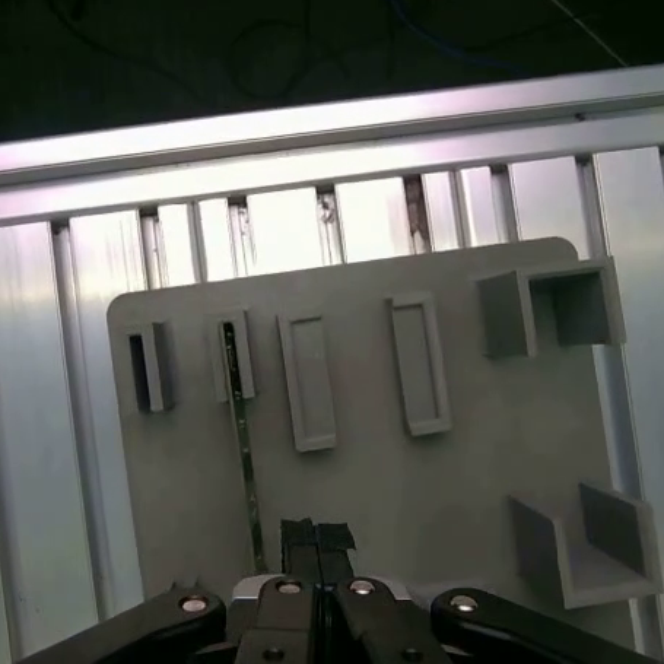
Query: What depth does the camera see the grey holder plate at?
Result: approximately 25 centimeters
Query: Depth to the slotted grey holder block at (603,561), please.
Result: approximately 23 centimeters
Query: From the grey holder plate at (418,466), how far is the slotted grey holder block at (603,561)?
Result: approximately 8 centimeters
